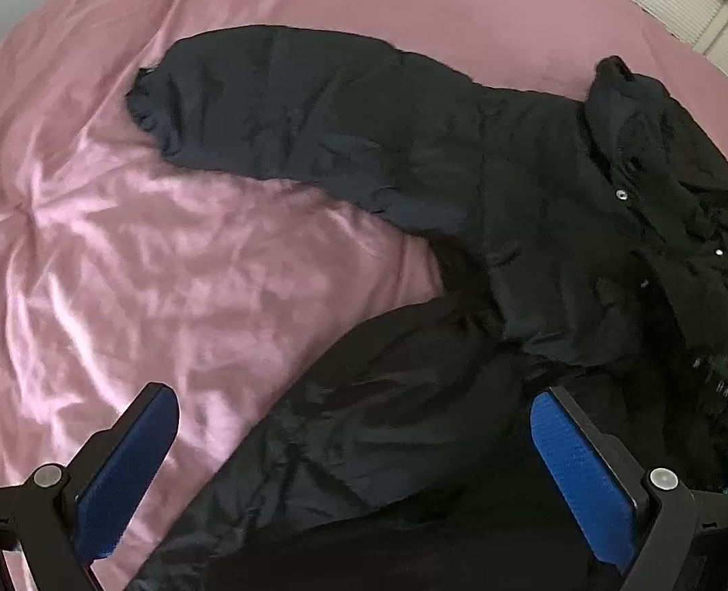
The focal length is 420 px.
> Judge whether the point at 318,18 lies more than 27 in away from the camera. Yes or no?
No
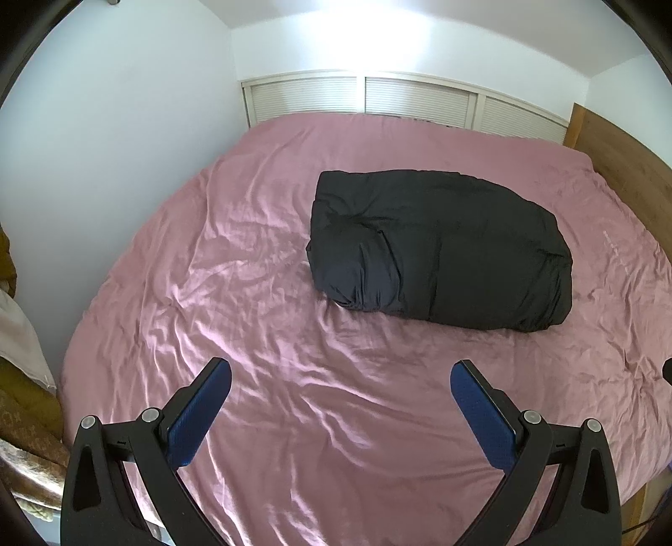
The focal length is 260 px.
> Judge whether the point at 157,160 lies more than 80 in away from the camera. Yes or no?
No
